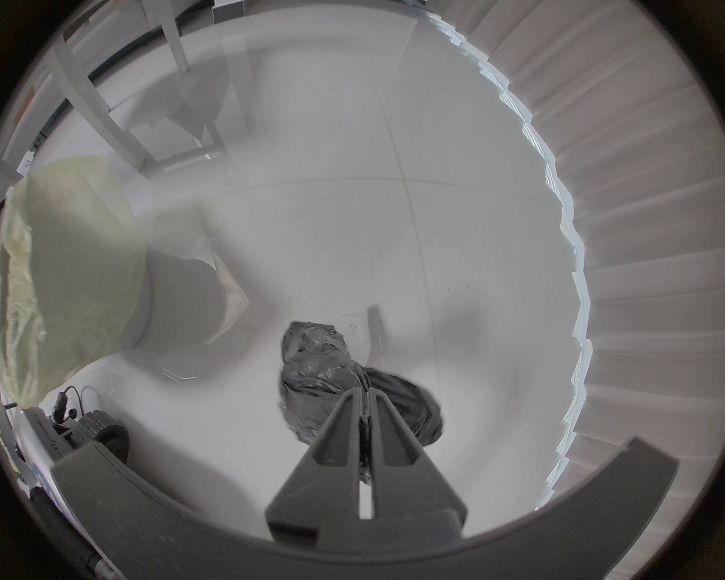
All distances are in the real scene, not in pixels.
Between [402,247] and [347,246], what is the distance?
0.295 feet

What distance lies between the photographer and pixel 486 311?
34.8 cm

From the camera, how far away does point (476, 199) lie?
362 millimetres

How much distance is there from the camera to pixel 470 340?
0.334m

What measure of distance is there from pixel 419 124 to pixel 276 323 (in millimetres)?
491

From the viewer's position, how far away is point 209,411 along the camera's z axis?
22.3 centimetres

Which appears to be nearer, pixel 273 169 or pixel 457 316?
pixel 273 169

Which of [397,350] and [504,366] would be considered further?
[504,366]

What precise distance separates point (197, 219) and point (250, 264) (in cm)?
12.1

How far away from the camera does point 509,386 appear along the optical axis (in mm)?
358

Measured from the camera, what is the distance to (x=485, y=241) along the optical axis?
35.9cm

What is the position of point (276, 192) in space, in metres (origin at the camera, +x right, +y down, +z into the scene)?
(-0.133, -0.152, 0.270)

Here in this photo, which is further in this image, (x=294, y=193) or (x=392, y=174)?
(x=392, y=174)

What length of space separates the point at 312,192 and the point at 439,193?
23.5cm

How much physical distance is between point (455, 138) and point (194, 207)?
55.5 centimetres

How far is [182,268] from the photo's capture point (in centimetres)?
23.0

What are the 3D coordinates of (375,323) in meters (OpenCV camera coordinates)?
(0.018, 0.050, 0.294)

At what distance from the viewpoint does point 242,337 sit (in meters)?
0.248

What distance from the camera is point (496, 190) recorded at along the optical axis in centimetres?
38.4

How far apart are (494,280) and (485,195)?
193 millimetres

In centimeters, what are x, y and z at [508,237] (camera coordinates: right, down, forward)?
(33.3, -12.2, 37.9)
